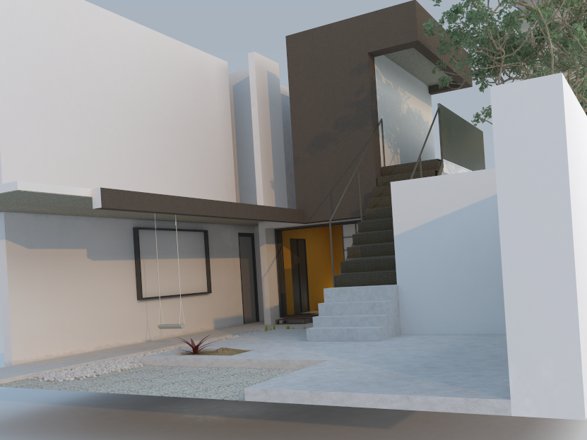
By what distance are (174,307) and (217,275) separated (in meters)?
1.49

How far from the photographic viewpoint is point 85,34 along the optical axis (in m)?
10.7

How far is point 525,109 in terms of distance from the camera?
14.3ft

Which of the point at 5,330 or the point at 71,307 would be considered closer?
the point at 5,330

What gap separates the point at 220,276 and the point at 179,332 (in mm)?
1678

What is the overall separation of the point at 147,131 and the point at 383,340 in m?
6.06

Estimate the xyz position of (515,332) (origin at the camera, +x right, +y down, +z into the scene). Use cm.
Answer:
(157, 79, 432)

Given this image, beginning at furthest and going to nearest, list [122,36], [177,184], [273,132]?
1. [273,132]
2. [177,184]
3. [122,36]

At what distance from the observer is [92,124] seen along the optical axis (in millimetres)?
10612

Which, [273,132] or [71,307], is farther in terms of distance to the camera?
[273,132]

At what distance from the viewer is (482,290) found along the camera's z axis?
8.41m

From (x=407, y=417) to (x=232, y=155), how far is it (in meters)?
8.24

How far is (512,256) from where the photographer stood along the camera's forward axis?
4362mm

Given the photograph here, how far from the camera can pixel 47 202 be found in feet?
27.3

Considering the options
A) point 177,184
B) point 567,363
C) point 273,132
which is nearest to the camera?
point 567,363

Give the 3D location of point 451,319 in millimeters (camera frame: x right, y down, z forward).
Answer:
(2221, 1395, 8609)

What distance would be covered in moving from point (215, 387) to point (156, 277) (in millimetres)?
5498

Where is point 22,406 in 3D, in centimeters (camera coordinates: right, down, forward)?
(-408, 281, 938)

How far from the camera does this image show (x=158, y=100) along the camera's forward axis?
12.1m

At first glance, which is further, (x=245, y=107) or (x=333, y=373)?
(x=245, y=107)

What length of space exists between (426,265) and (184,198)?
3.70m

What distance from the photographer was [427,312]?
880cm

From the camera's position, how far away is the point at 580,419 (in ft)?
13.4
